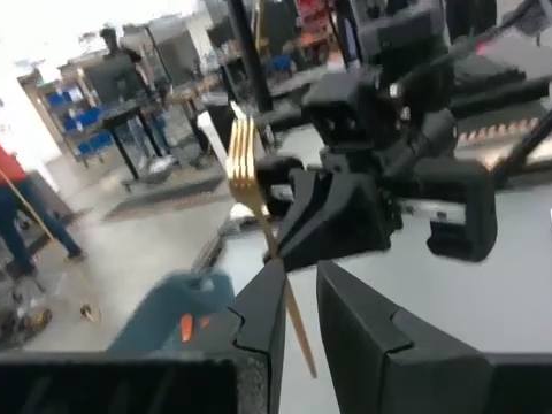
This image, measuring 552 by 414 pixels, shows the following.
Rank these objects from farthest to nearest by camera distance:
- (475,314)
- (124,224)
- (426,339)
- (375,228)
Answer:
(124,224) > (475,314) > (375,228) > (426,339)

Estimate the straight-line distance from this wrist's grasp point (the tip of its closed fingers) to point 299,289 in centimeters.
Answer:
47.2

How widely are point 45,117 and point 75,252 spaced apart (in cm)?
289.9

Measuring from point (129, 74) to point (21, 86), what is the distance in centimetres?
189.1

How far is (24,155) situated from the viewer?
4.933m

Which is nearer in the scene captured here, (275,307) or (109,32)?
(275,307)

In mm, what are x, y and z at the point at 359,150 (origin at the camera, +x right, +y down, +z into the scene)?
(57, -39, 259)

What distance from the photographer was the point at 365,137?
0.827ft

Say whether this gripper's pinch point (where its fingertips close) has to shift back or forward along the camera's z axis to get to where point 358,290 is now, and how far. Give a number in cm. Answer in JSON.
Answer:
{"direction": "back", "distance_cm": 2.6}

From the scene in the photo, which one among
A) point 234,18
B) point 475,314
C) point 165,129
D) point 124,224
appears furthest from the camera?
point 165,129

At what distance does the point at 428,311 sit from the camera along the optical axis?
45.1 cm

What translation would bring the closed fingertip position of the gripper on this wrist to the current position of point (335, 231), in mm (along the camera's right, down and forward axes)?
(31, -4, 133)

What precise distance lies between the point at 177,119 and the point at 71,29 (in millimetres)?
1736

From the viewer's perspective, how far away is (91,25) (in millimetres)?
4811

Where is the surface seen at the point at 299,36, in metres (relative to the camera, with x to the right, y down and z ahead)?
(0.363, -2.649, 5.790)

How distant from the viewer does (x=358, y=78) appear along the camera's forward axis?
24.1 centimetres

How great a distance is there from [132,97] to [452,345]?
15.625ft

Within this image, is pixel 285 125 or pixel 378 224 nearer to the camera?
pixel 378 224

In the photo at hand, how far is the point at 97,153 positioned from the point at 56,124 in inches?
28.10

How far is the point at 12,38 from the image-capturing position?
4567mm

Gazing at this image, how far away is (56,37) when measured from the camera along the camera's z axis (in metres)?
4.752

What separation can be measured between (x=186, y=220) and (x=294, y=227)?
312.2 cm

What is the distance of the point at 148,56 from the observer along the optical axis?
5.051m

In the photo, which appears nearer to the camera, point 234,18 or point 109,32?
point 234,18

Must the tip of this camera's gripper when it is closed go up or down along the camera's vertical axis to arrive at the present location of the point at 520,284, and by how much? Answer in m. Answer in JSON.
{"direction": "down", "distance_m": 0.071}

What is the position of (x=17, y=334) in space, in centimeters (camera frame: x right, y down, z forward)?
(-176.8, 87.0, 247.7)

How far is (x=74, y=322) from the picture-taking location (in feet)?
7.828
